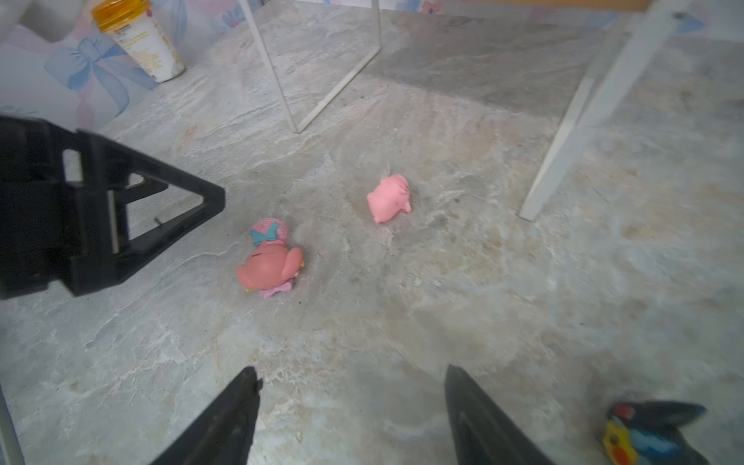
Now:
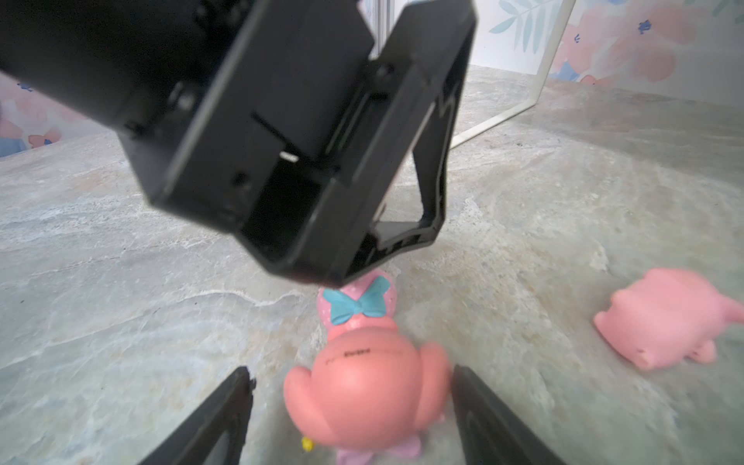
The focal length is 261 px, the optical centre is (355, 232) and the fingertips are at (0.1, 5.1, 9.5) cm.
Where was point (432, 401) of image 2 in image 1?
[290, 268]
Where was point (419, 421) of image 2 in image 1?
[283, 276]
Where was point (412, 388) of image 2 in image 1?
[279, 265]
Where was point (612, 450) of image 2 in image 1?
[367, 256]
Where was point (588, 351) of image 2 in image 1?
[368, 222]
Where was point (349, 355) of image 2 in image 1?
[253, 256]
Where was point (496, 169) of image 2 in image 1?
[345, 125]
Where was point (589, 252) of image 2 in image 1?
[382, 170]
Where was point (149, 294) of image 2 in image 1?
[158, 270]
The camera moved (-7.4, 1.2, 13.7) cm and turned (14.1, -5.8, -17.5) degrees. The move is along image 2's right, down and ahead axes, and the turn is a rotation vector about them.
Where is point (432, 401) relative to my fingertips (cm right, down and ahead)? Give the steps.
In image 1: (290, 268)
Lens distortion: small
Without the rotation = (290, 268) rotated by (-14.1, 5.8, 17.5) degrees = (296, 316)
Parallax in x = 296 - 432 = -136 px
Pixels from centre = 296 - 355 = -59 px
Depth = (focal length * move right - pixels from centre * move ahead) / parallax = (261 * (-7.4) - (-59) * 13.7) / (-136) = (-1931.4 - (-808.3)) / (-136) = -1123.1 / (-136) = 8.3 cm
Right of the camera: about 2.4 cm
Down from the camera: about 5.0 cm
From the fingertips = (right, down, depth) - fingertips = (2.4, 5.0, 8.3) - (0.1, 5.1, 9.5) = (2.3, -0.1, -1.2) cm
If I closed now, would that point be between the fingertips? maybe
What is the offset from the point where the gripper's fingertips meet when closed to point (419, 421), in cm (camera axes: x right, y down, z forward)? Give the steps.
In image 1: (283, 276)
Lens distortion: small
Without the rotation = (283, 276) rotated by (-14.1, 5.8, 17.5) degrees = (287, 322)
Parallax in x = 287 - 419 = -132 px
Pixels from centre = 287 - 355 = -68 px
Depth = (focal length * move right - pixels from centre * move ahead) / parallax = (261 * (-7.4) - (-68) * 13.7) / (-132) = (-1931.4 - (-931.6)) / (-132) = -999.8 / (-132) = 7.6 cm
Right of the camera: about 1.9 cm
Down from the camera: about 5.1 cm
From the fingertips = (right, down, depth) - fingertips = (1.9, 5.1, 7.6) - (0.1, 5.1, 9.5) = (1.8, 0.0, -1.9) cm
If I closed now, would that point be between the fingertips? yes
